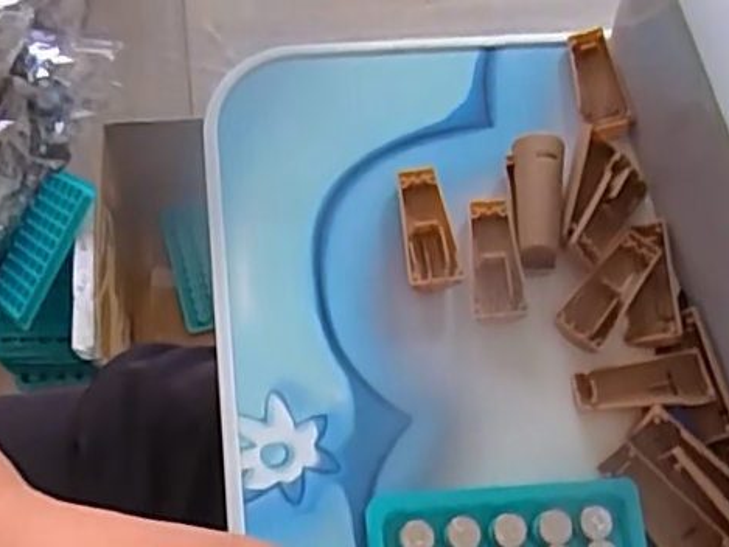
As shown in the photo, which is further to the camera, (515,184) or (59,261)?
(59,261)

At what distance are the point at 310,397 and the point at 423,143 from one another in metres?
0.117

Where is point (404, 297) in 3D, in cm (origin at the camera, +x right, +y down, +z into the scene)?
(1.6, 0.9, 35.1)

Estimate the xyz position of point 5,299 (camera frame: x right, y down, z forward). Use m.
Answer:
(-0.307, 0.022, 0.784)

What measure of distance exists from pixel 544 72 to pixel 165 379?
0.220 m

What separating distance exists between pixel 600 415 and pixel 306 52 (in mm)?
193

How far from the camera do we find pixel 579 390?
1.115 feet

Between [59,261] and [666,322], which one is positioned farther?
[59,261]

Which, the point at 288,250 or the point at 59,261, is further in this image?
the point at 59,261

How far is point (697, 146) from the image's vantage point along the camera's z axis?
363mm

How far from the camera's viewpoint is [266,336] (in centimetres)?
34.6

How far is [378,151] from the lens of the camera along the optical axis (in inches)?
14.75

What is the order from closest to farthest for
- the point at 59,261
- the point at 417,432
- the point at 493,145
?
the point at 417,432
the point at 493,145
the point at 59,261

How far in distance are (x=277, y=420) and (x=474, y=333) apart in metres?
0.082

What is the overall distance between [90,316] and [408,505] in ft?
1.661

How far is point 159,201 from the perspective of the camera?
0.851 m

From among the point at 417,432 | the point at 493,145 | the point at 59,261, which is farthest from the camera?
the point at 59,261

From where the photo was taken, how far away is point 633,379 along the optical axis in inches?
13.43

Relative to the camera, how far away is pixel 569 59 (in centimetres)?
39.1

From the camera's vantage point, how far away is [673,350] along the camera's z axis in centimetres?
34.4

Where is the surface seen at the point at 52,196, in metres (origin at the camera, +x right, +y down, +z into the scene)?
(-0.269, -0.066, 0.789)

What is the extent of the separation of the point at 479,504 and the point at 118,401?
0.180 metres

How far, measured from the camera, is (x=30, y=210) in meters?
0.803
